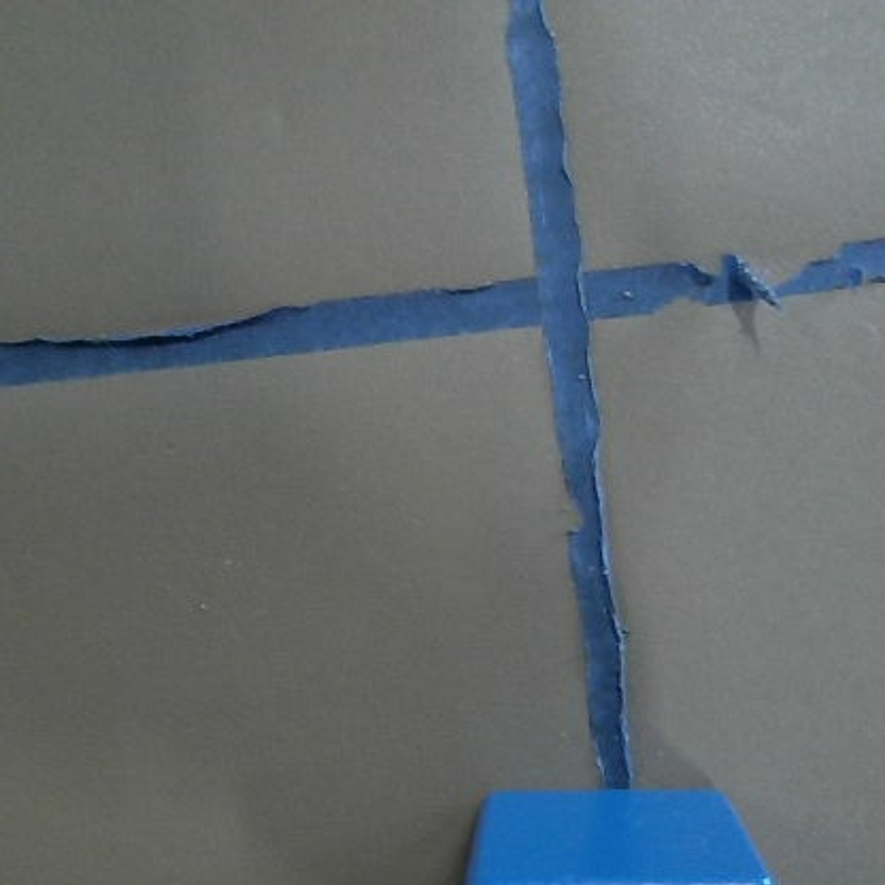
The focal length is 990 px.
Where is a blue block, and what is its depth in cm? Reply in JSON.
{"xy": [554, 849], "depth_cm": 17.1}
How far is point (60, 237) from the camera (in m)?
0.201
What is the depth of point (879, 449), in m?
0.206
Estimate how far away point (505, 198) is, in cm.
20.3
